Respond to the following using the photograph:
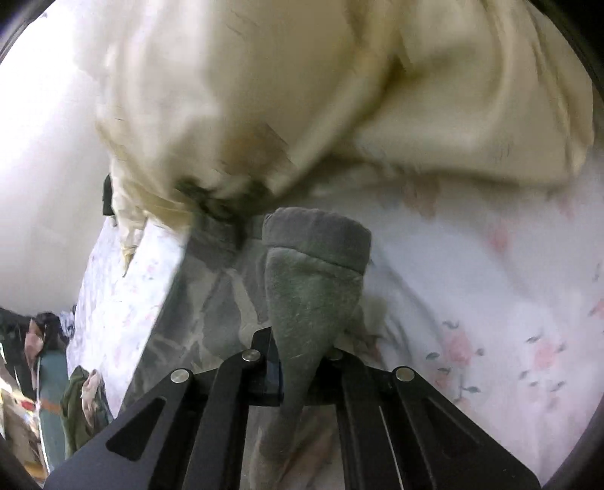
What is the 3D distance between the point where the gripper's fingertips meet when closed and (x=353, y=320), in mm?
43

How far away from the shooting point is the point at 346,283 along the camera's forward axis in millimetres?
87

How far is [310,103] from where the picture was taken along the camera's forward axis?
0.11 m

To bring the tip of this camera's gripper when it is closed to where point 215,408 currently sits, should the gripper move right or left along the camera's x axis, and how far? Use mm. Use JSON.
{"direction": "left", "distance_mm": 23}

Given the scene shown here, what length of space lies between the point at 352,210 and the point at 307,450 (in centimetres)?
18.5

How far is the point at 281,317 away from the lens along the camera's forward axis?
0.277 feet

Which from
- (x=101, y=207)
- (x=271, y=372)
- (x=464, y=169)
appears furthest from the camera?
(x=101, y=207)

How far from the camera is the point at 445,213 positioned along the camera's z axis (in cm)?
13.2

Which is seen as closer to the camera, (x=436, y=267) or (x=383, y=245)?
(x=436, y=267)

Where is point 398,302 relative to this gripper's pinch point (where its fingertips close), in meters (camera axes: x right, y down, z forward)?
(0.065, -0.004, 0.003)

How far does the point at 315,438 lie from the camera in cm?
11.9

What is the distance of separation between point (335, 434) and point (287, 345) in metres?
0.10

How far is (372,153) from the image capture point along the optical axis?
0.506ft

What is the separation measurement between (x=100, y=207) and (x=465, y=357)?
62.40 inches

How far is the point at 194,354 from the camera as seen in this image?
0.21 meters

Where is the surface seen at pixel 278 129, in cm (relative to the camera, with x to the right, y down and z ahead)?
(-0.8, -7.5, 13.1)

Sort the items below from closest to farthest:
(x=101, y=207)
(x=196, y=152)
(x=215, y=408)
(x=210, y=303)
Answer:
(x=215, y=408) < (x=196, y=152) < (x=210, y=303) < (x=101, y=207)

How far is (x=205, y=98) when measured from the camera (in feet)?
0.34

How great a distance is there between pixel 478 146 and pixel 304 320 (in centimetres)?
13.0

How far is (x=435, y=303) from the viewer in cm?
11.8

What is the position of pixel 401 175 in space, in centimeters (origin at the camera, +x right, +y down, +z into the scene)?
(8.6, -6.0, 16.2)

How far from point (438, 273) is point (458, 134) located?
84mm

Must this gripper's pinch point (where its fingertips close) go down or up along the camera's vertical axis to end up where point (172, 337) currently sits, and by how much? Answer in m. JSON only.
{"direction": "down", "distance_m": 0.067}

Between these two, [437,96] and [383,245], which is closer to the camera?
[437,96]

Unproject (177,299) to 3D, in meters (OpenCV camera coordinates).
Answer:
(-0.141, 0.059, 0.258)

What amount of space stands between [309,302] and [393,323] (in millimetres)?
76
